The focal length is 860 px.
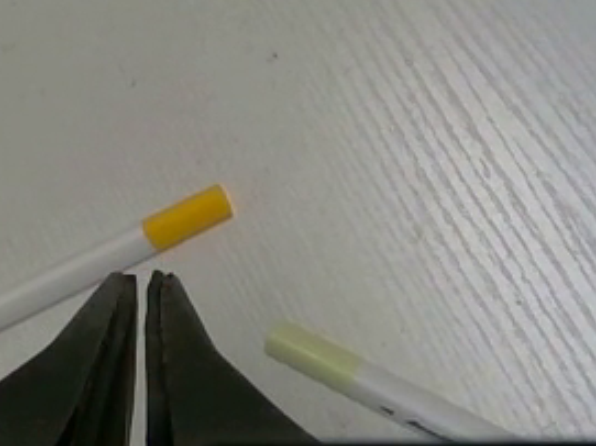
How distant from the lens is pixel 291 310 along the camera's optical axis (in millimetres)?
294

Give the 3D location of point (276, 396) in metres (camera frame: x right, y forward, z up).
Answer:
(-0.008, 0.290, -0.058)

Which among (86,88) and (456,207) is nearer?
(456,207)

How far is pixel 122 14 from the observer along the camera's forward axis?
324 millimetres

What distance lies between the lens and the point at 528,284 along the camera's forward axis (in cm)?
28.5

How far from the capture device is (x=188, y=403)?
0.090 meters

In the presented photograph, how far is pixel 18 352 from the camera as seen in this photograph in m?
0.306

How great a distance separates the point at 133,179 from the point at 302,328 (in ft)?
0.270

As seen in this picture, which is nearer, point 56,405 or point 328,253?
point 56,405

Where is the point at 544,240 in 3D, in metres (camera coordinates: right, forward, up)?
(0.077, 0.286, -0.005)

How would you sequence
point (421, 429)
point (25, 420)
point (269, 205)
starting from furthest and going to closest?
point (269, 205), point (421, 429), point (25, 420)

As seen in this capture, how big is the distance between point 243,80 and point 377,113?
50mm

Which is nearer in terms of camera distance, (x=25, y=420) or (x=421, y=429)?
(x=25, y=420)

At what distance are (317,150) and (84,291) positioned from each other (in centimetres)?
9.8

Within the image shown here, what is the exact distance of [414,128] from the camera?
0.981 feet

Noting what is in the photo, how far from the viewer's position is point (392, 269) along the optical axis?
11.48 inches

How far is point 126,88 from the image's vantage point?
31.8 cm

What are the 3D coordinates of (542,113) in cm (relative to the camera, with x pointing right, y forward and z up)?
(7.9, 29.4, 3.6)

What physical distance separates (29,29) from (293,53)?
107mm

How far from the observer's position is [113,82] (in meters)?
0.320

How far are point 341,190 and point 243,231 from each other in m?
0.037

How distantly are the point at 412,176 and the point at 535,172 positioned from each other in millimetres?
39

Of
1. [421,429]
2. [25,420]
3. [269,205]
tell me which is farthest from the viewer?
[269,205]
